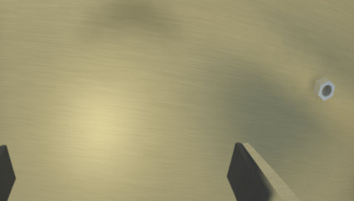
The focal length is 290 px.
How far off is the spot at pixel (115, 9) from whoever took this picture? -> 18.3 cm
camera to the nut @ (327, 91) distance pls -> 22.9 cm
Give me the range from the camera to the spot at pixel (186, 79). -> 21.2 cm
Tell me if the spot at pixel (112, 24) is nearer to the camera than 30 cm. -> yes
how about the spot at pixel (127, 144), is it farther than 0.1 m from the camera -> yes
